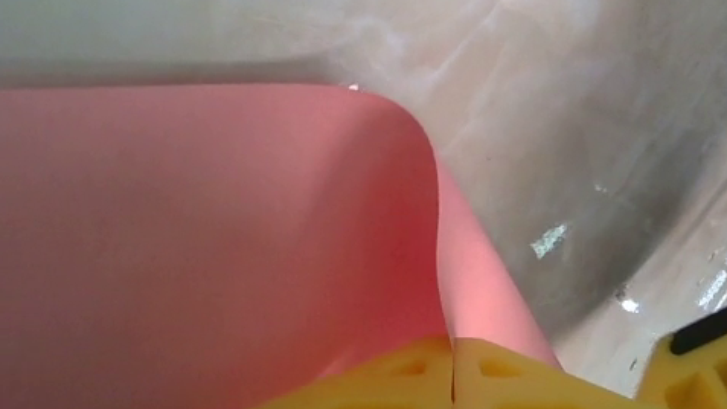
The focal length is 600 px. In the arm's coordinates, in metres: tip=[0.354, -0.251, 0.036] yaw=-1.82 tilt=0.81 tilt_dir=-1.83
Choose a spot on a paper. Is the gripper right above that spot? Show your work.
Paper: pixel (201, 234)
Where the gripper would land: (381, 311)
Error right in the picture ≈ -0.027 m
Error up in the picture ≈ 0.030 m
Picture right, in the arm's axes = (cos(yaw), sin(yaw)) = (cos(-1.82), sin(-1.82)) = (-0.247, -0.969)
Picture up, in the arm's axes = (-sin(yaw), cos(yaw)) = (0.969, -0.247)
Move = error right × picture right + error up × picture up = -0.027 × (-0.247, -0.969) + 0.030 × (0.969, -0.247) = (0.036, 0.019) m
Target = tip + move = (0.354, -0.251) + (0.036, 0.019) = (0.390, -0.232) m
Length of the move = √(0.036² + 0.019²) = 0.041 m
Lined up (within 0.02 m)? 0.041 ≥ 0.02, so no
